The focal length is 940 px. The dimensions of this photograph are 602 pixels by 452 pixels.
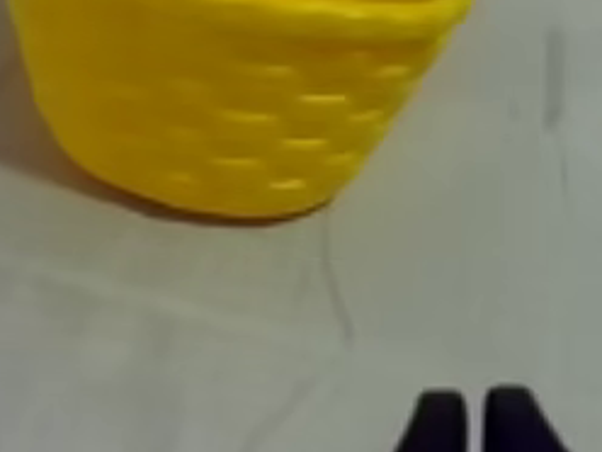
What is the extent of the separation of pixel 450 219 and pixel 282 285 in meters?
0.093

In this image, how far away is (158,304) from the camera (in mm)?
366

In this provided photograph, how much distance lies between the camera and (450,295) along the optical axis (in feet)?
1.292

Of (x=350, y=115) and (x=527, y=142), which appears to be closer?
(x=350, y=115)

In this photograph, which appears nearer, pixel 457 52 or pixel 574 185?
pixel 574 185

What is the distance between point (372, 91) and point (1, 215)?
0.167 m

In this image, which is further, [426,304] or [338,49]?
[426,304]

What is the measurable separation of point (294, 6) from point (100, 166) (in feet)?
0.401

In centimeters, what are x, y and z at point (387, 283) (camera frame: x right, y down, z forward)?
(3.6, 2.4, 39.4)

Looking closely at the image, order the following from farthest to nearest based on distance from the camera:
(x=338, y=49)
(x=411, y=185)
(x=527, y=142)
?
(x=527, y=142)
(x=411, y=185)
(x=338, y=49)

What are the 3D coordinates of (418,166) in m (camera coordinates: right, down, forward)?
(0.057, -0.029, 0.455)

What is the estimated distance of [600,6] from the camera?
2.018ft

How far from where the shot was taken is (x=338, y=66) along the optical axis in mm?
337

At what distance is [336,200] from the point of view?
1.408 ft

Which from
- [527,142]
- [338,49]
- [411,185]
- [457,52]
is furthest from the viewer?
[457,52]

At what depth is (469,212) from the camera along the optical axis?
43.7 cm

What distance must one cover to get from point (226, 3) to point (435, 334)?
0.513 feet

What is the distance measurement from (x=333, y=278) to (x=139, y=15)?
0.450ft

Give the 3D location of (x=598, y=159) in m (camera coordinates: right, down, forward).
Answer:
(0.158, -0.036, 0.484)

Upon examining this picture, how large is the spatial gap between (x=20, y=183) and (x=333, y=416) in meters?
0.176

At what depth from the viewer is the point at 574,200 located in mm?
456

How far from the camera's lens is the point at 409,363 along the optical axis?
14.29 inches

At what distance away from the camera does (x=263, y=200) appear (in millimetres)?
392
